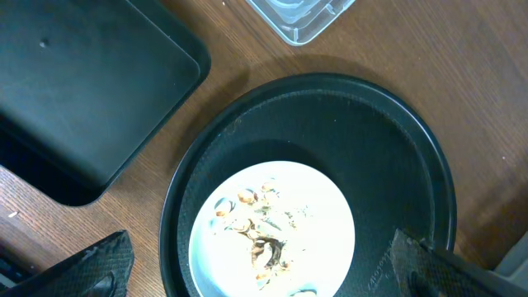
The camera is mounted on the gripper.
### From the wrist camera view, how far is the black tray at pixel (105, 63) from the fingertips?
Distance from the fingertips to the black tray at pixel (105, 63): 0.255 meters.

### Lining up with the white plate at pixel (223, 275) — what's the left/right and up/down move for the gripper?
To center the white plate on the tool axis, the gripper moves 0.046 meters to the left and 0.185 meters down.

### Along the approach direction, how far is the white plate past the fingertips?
The approach depth from the fingertips to the white plate is about 0.134 meters.

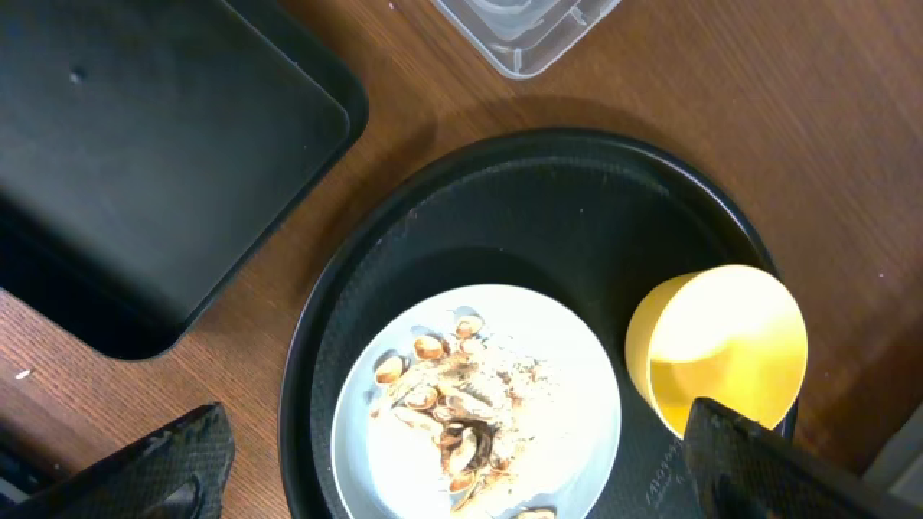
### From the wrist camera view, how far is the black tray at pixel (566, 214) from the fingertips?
Distance from the fingertips to the black tray at pixel (566, 214): 0.242 meters.

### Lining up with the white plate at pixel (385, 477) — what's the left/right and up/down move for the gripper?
To center the white plate on the tool axis, the gripper moves 0.048 meters to the left and 0.182 meters down.

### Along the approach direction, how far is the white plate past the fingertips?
The approach depth from the fingertips to the white plate is about 0.134 meters.

